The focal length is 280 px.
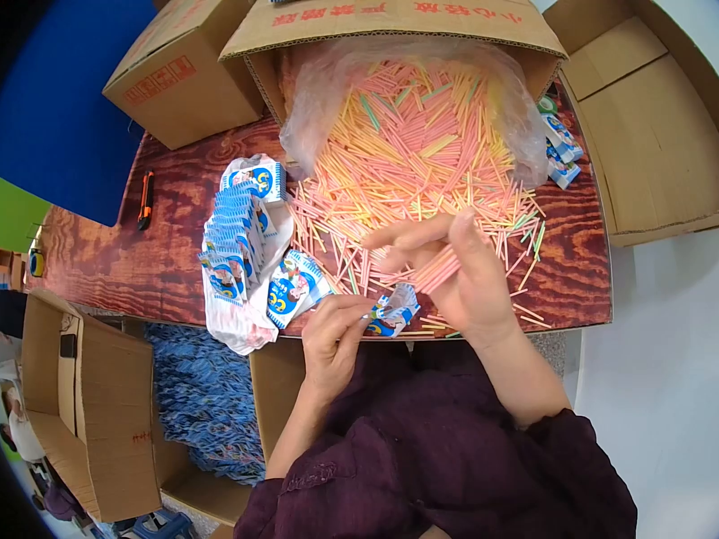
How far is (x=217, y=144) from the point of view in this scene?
0.491 metres

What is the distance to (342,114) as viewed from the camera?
1.218 ft

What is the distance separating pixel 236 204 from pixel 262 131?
208mm

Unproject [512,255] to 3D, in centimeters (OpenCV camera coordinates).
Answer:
(24.1, -2.2, 39.3)

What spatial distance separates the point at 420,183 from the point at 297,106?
0.689ft

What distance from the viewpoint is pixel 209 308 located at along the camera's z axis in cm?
43.7

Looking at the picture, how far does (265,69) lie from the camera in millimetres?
338

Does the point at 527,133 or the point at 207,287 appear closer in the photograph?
the point at 527,133

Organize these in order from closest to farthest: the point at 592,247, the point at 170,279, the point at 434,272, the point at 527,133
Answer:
1. the point at 434,272
2. the point at 527,133
3. the point at 592,247
4. the point at 170,279

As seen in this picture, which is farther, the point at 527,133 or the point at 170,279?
the point at 170,279

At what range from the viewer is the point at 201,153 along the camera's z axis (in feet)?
1.618

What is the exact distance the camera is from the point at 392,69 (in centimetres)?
35.2

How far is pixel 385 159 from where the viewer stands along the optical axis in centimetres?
38.9

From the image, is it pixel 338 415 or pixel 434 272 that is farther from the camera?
pixel 338 415

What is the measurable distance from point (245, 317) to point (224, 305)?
4.9 centimetres

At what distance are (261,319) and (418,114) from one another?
1.320 feet

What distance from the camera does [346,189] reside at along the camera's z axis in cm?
40.2

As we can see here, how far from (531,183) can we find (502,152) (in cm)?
7.7

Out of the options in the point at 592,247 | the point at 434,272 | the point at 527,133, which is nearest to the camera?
the point at 434,272

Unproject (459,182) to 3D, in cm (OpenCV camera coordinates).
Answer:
(14.9, -13.2, 38.7)

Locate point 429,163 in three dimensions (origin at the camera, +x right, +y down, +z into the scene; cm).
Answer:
(10.2, -16.1, 39.0)

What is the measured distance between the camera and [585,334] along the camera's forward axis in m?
0.772

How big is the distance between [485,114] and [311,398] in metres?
0.477
